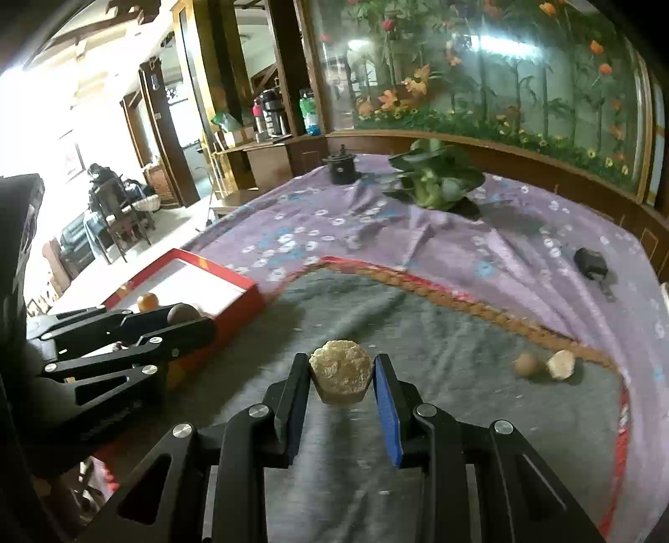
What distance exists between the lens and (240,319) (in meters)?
0.25

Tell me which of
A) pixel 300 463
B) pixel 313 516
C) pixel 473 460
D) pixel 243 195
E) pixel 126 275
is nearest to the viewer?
pixel 473 460

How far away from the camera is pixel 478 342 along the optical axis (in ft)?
0.65

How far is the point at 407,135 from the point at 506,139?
499mm

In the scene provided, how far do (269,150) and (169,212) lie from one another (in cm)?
283.3

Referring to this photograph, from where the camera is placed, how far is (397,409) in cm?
7.8

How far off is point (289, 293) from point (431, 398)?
0.18 m

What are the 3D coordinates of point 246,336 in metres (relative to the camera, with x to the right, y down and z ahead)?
(-0.090, 0.039, 0.243)

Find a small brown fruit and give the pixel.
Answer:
[526,364]

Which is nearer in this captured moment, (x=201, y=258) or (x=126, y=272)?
(x=201, y=258)

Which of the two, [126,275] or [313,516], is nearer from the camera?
[313,516]

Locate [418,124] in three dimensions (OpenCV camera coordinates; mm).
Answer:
(410, -876, 1048)

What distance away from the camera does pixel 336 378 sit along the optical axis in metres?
0.11

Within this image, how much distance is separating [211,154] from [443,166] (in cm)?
210.7

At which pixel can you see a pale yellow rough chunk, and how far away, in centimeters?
[341,376], 11.0 centimeters

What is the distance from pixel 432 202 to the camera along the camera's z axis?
0.36 m

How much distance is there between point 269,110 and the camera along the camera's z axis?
1450 millimetres

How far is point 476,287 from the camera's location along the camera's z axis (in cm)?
24.5

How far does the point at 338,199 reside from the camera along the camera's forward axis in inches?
18.31
